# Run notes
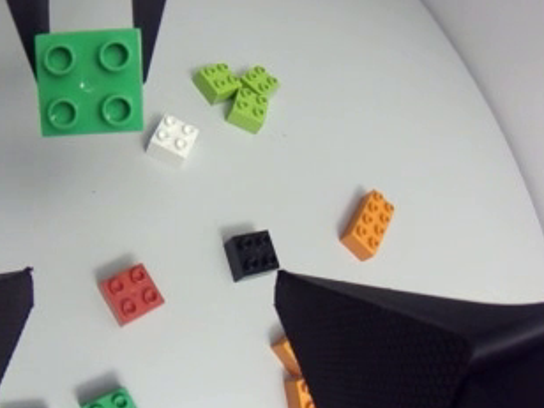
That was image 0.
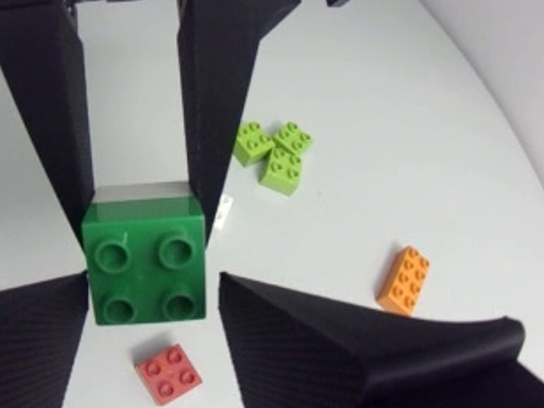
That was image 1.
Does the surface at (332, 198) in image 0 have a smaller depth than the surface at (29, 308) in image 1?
No.
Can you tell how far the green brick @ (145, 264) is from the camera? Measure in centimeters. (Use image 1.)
12.8
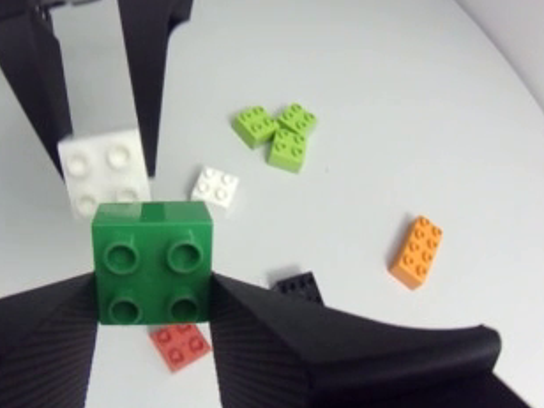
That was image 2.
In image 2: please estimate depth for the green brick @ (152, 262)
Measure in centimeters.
10.7
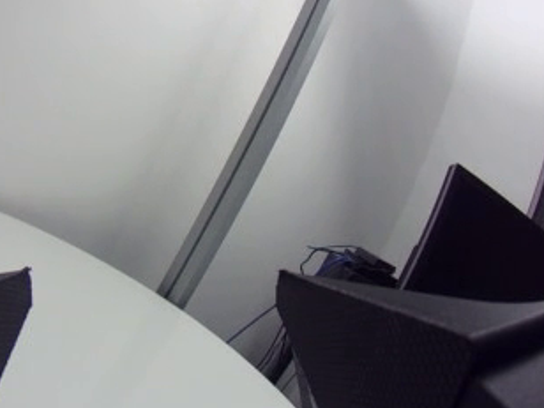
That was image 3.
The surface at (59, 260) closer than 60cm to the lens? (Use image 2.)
Yes.
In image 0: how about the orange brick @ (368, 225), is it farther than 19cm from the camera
Yes.
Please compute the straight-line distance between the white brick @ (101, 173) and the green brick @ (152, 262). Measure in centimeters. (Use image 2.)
4.8
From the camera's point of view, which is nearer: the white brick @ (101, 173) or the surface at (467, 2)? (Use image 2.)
white brick @ (101, 173)
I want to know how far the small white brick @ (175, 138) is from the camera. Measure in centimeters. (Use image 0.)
30.6
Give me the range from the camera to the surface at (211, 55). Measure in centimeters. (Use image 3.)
88.7
